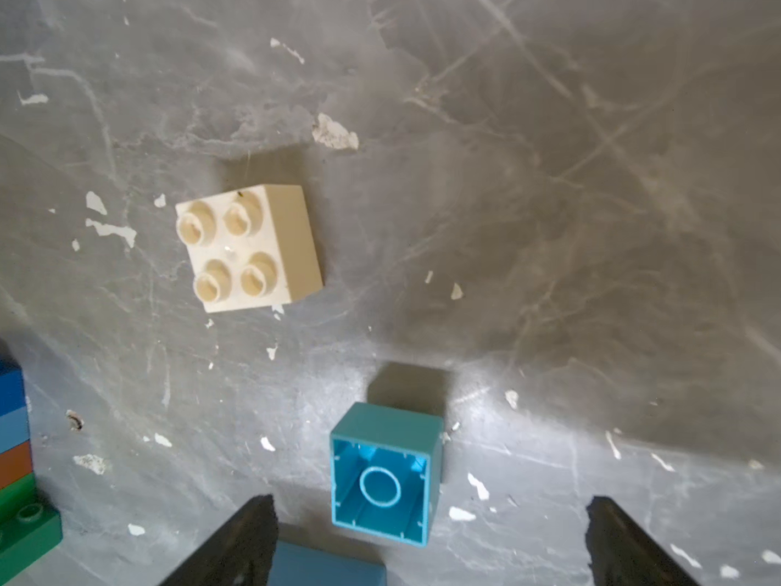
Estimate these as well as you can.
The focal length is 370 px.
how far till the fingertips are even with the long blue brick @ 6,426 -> 0.068 m
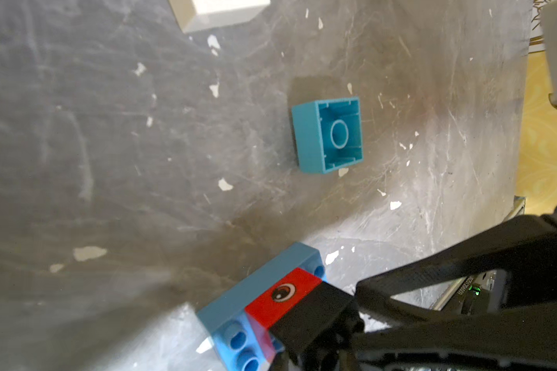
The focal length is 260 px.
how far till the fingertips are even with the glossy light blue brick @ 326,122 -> 0.076 m
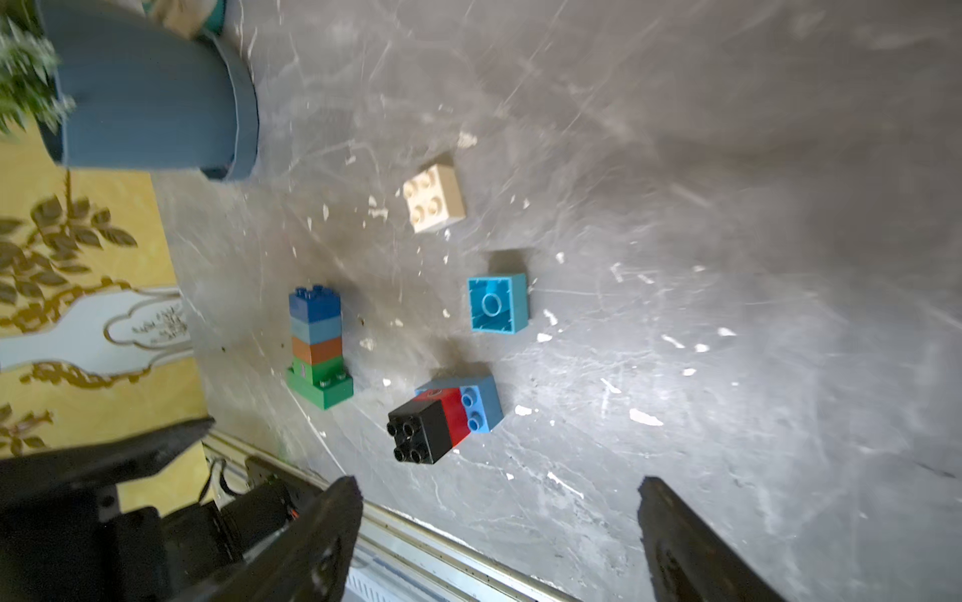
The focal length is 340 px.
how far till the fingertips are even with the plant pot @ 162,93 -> 0.266 m
